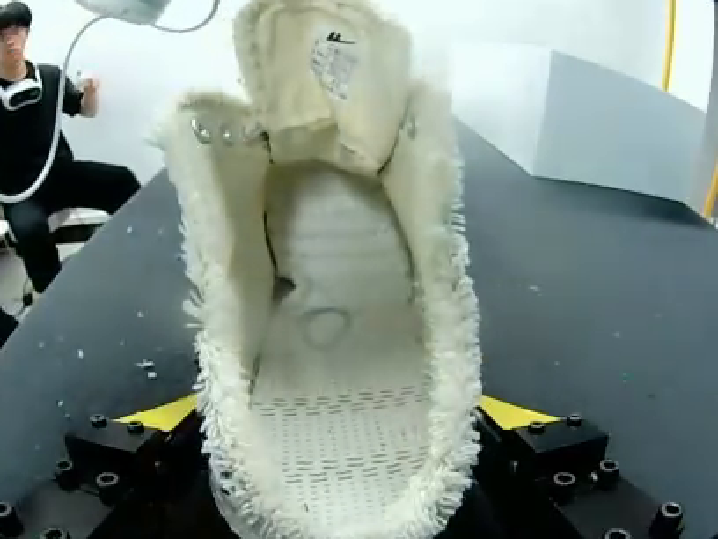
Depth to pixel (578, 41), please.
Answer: About 1222mm
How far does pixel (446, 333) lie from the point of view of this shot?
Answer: About 89mm
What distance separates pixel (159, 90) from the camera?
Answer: About 1275mm
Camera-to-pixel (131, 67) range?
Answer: About 1194mm
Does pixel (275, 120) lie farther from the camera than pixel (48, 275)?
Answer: No
